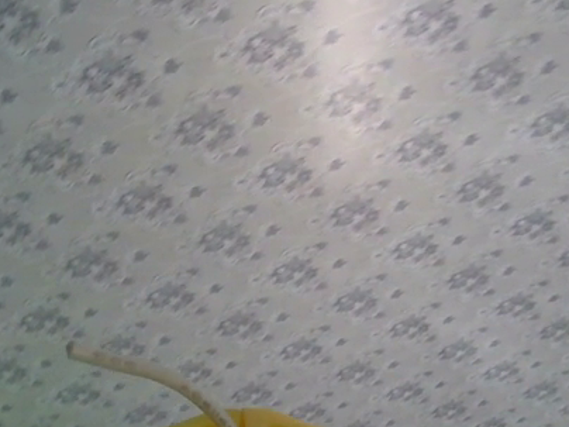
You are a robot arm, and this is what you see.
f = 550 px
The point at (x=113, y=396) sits 61.3 centimetres from the camera.
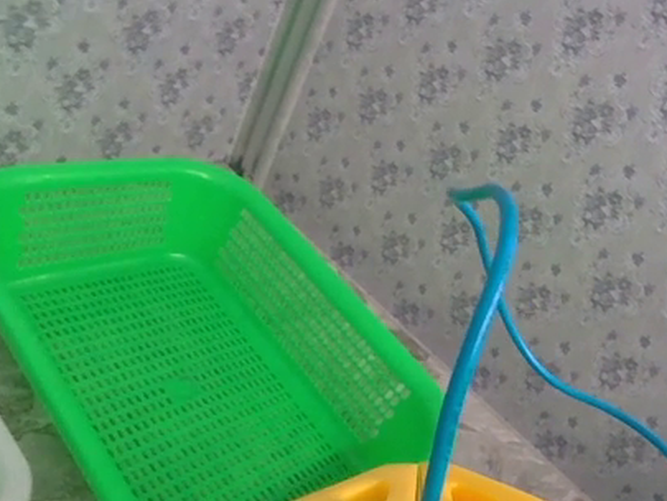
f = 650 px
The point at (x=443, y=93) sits 71.0 centimetres from the camera.
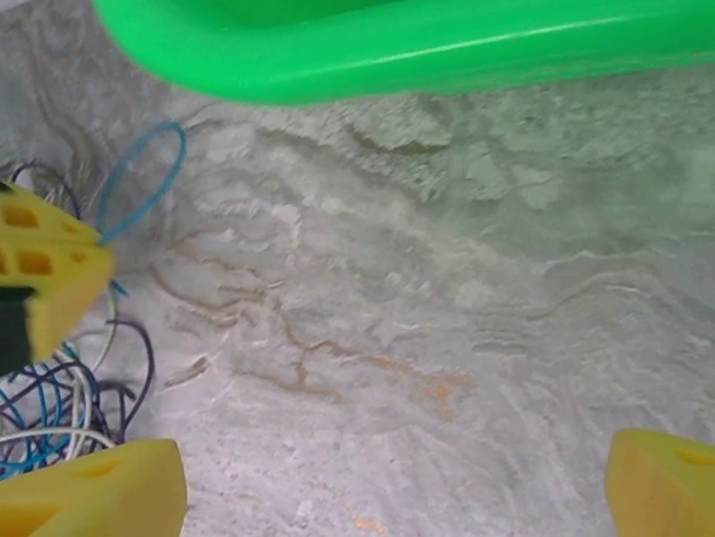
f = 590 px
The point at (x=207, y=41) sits 11.5 centimetres from the camera.
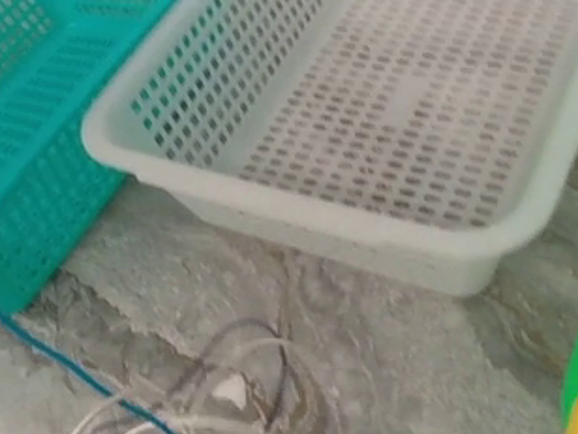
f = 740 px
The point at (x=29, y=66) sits 65.4 centimetres from the camera.
